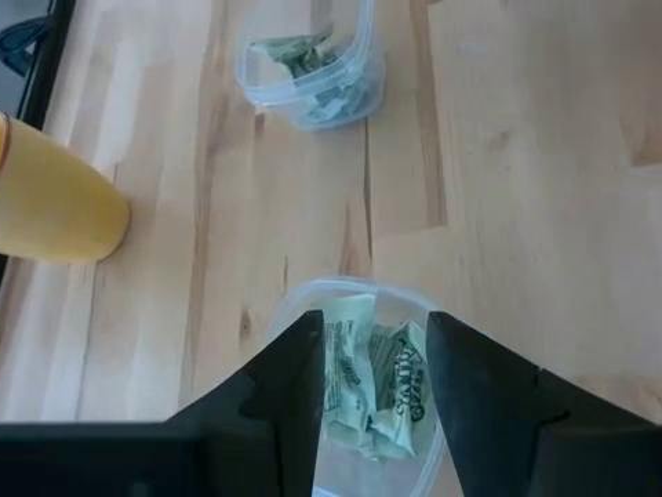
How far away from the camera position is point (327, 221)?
27.1 centimetres

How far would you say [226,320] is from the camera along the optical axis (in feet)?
0.92

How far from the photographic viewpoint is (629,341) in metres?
0.18

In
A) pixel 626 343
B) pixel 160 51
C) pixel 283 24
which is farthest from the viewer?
pixel 160 51

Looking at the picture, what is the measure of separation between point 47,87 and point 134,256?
0.27 metres

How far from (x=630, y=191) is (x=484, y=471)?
183 mm

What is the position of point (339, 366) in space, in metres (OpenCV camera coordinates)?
(0.004, 0.050, 0.187)

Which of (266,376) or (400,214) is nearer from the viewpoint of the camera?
(266,376)

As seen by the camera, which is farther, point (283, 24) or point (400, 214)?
point (283, 24)

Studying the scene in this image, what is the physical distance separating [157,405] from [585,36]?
329 mm

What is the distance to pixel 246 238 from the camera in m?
0.30

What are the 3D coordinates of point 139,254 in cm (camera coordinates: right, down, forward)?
(-14.3, 0.5, 33.6)

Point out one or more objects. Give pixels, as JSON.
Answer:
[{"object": "clear tub", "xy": [360, 298]}]

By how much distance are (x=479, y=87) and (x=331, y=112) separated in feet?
0.28

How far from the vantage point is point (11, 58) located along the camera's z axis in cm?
50.6

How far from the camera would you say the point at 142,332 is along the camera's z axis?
0.31 metres

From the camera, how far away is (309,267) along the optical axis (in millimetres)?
267

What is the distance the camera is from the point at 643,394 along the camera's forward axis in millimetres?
177
